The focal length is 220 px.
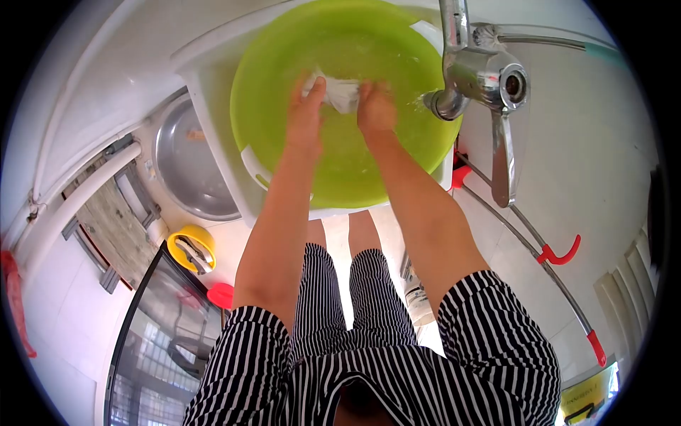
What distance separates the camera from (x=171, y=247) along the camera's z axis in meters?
1.00

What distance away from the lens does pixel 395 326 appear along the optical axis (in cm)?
51.4

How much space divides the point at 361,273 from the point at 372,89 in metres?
0.51

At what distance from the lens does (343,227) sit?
1117 mm

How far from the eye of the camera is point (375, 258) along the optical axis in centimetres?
67.4

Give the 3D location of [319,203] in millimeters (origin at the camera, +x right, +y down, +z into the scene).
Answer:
(-25, -35, 450)

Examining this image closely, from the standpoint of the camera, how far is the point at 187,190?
2.779 ft

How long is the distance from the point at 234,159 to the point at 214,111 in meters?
0.11

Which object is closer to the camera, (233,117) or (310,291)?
(233,117)

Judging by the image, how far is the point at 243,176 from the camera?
0.42 metres

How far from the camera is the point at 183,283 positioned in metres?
1.33

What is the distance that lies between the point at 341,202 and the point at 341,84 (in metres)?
0.24

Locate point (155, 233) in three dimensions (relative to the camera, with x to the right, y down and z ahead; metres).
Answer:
(-0.958, 0.072, 0.894)

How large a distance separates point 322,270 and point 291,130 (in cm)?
46.7

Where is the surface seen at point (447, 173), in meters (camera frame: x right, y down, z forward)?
(0.261, -0.106, 0.432)

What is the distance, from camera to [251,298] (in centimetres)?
23.7

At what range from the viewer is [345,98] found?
14.87 inches

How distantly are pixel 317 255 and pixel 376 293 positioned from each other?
0.724ft

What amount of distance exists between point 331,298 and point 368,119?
0.49m
